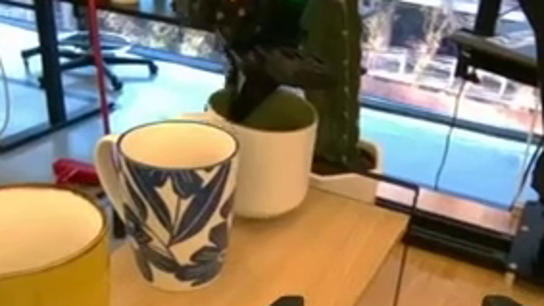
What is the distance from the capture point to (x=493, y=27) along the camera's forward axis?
1.42 m

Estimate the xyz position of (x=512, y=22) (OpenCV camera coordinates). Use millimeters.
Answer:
(569, -309, 1454)

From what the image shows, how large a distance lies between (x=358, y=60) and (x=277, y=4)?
0.18 m

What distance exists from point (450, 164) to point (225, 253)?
258.9 centimetres

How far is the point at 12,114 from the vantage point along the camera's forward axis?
10.601ft

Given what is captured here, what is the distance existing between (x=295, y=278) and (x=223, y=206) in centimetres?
9.0

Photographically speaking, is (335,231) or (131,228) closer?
(131,228)

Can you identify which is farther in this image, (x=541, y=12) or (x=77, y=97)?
(x=77, y=97)

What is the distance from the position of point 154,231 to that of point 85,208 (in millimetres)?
104

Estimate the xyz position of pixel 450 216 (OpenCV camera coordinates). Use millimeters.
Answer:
(255, 91, 866)

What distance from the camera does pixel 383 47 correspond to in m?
3.64

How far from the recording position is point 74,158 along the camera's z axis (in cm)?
289.8

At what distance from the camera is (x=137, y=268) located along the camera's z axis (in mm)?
498

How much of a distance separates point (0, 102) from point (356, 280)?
3.22 metres

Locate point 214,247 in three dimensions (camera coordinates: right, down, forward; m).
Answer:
(-0.043, 0.072, 0.474)

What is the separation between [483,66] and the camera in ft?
4.37

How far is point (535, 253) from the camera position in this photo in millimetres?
781

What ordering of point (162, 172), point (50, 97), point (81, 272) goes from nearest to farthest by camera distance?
1. point (81, 272)
2. point (162, 172)
3. point (50, 97)

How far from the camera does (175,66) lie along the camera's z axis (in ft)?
13.47

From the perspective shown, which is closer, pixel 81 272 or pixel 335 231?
pixel 81 272

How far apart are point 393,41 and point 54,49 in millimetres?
1793

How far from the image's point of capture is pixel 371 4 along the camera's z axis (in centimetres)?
358.7

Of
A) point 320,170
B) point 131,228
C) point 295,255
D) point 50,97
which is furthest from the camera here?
point 50,97
